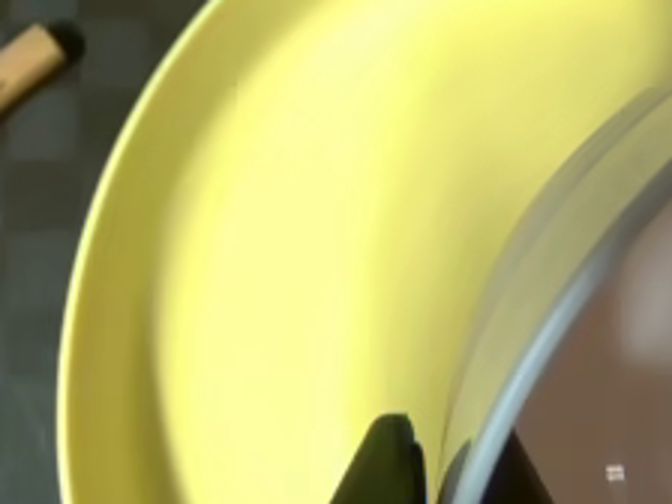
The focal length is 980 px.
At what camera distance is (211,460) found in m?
0.16

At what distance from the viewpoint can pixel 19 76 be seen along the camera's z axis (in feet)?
0.55

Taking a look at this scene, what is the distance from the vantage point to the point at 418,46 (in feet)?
0.54

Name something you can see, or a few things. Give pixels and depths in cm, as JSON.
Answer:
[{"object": "yellow plate", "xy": [325, 178], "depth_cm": 16.3}]

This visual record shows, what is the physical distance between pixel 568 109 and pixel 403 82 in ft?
0.10

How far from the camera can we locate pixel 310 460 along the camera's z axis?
16.1cm

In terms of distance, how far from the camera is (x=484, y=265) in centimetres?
16.5

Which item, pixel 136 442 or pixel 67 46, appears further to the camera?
pixel 67 46

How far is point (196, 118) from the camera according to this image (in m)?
0.16

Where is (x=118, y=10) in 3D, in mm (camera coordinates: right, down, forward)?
(-39, -44, 175)

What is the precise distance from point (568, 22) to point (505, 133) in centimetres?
2.3

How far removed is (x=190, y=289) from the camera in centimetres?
15.9

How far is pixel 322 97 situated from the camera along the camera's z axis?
163 millimetres

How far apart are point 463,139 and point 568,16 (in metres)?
0.03

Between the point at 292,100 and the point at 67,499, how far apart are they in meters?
0.07

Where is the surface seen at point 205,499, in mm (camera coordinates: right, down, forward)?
(-20, 37, 157)
